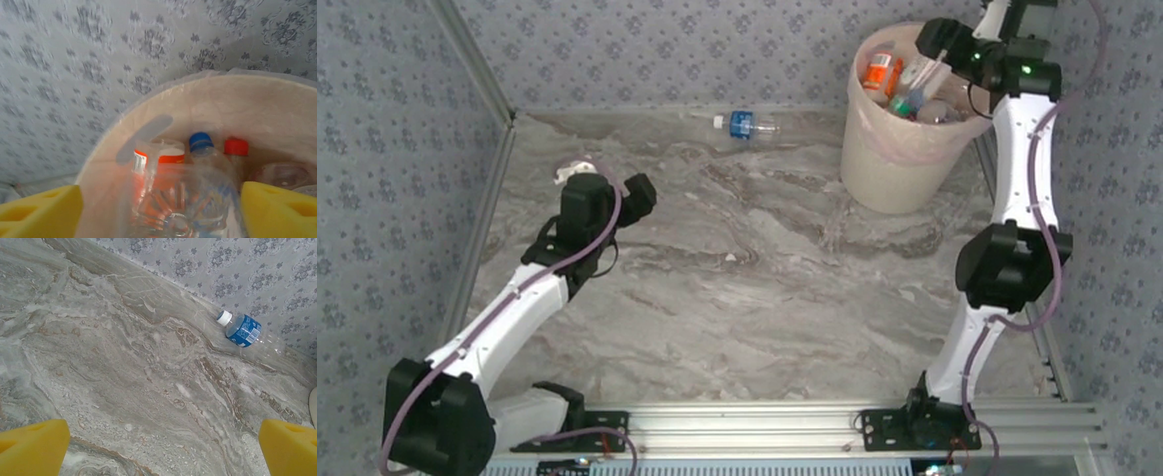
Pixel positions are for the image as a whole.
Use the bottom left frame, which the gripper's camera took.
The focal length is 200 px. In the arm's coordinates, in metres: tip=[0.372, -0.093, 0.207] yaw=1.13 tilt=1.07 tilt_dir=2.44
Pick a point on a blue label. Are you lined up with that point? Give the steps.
Blue label: pixel (242, 328)
Where the gripper would land if lowered straight down: (97, 460)
Error right in the image: about 0.243 m
Error up in the image: about 0.252 m
Image right, in the arm's axes = (cos(yaw), sin(yaw)) = (cos(1.13), sin(1.13)) = (0.427, 0.904)
Image up, in the arm's axes = (-sin(yaw), cos(yaw)) = (-0.904, 0.427)
Move = error right * image right + error up * image up = 0.243 * (0.427, 0.904) + 0.252 * (-0.904, 0.427) = (-0.124, 0.327) m
Target = tip + move = (0.372, -0.093) + (-0.124, 0.327) = (0.248, 0.234) m
Length of the move = sqrt((-0.124)^2 + 0.327^2) = 0.350 m
Lined up (within 0.02 m)? 0.350 >= 0.02, so no
